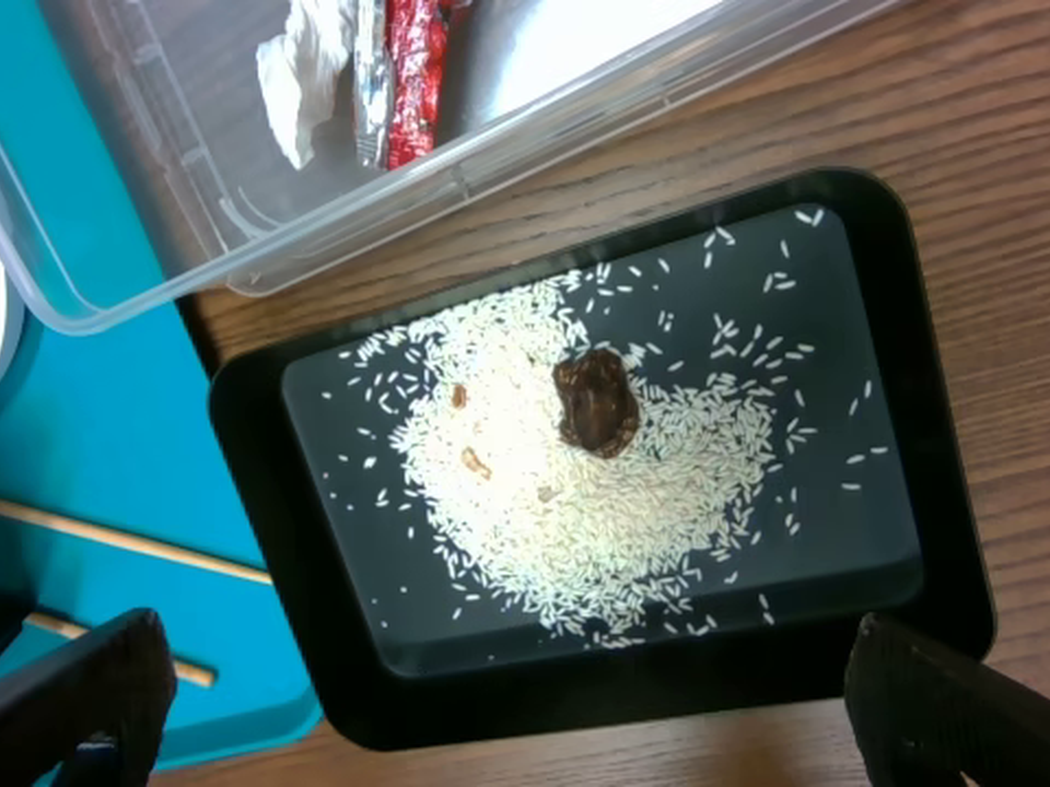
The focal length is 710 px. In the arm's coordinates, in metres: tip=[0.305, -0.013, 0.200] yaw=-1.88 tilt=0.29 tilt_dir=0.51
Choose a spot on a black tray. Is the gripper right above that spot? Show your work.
Black tray: at (939, 545)
Spot straight below the gripper: (615, 362)
Offset right in the image ≈ 0.129 m
Offset up in the image ≈ -0.064 m
Image right, in the arm's axes = (cos(yaw), sin(yaw)) = (cos(-1.88), sin(-1.88)) = (-0.304, -0.953)
Image up, in the arm's axes = (-sin(yaw), cos(yaw)) = (0.953, -0.304)
Move = offset right × image right + offset up × image up = 0.129 × (-0.304, -0.953) + (-0.064) × (0.953, -0.304) = (-0.100, -0.103) m
New position = tip + move = (0.305, -0.013) + (-0.100, -0.103) = (0.205, -0.116) m
Length of the move = √((-0.100)² + (-0.103)²) = 0.144 m
Lined up (within 0.02 m)? 0.144 ≥ 0.02, so no
